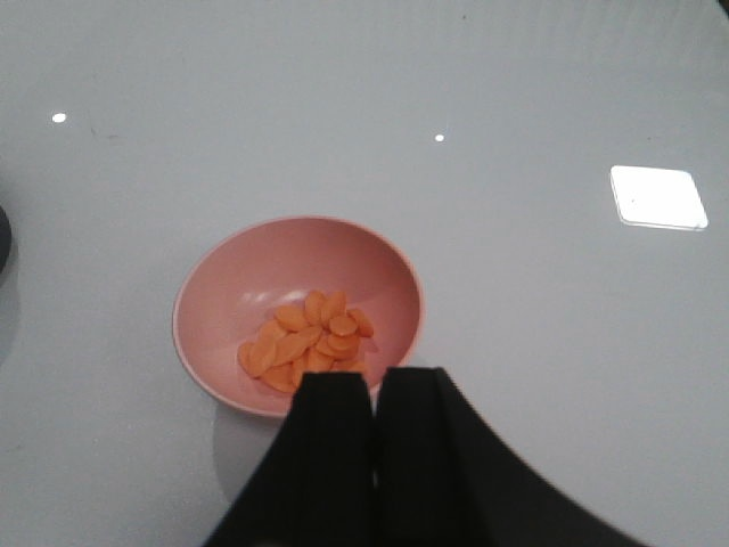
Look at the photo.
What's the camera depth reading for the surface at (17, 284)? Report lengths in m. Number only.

0.393

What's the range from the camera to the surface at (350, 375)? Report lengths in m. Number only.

0.111

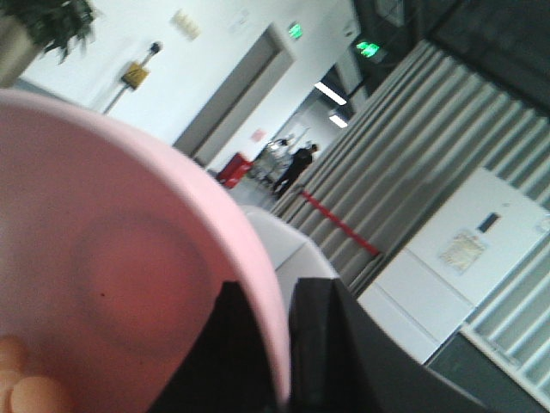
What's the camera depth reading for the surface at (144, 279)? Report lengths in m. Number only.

0.162

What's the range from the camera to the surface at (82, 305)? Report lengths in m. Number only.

0.162

